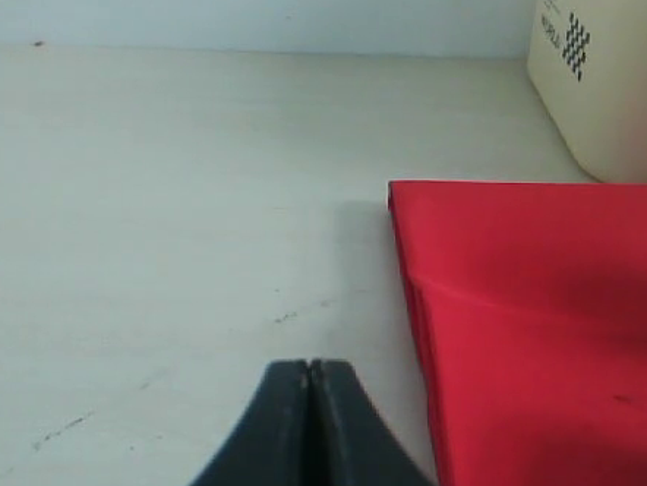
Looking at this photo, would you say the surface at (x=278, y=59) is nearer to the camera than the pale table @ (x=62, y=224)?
No.
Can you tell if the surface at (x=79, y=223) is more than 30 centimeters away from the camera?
Yes.
